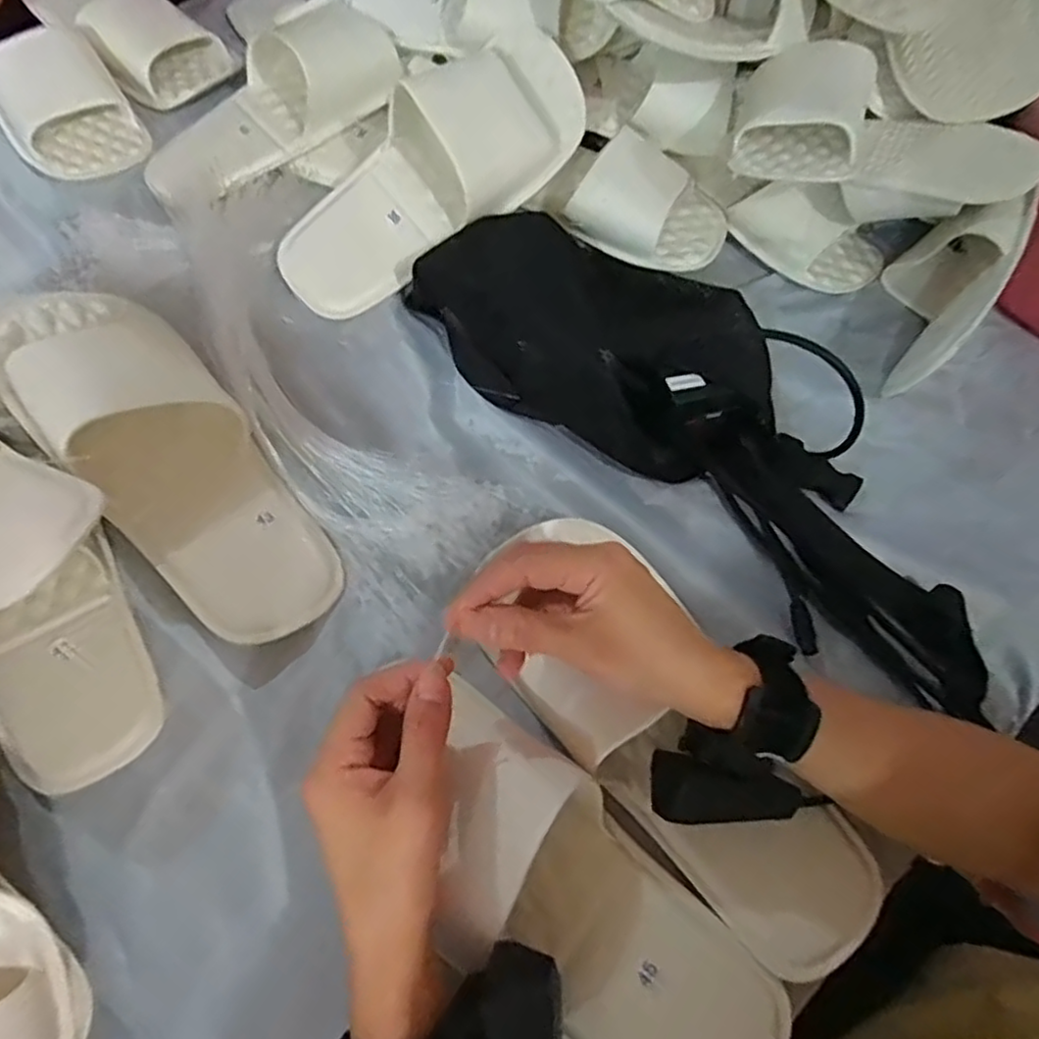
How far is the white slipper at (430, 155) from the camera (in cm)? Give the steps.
Edge pixels: (278, 271), (571, 66)
Physical size across the view: about 26.8 cm
Apparent size = sqrt((571 - 278)^2 + (271 - 66)^2) = 358 px
Focal length: about 690 px
Distance = focal length * physical size / apparent size = 690 * 26.8 / 358 = 51.7 cm
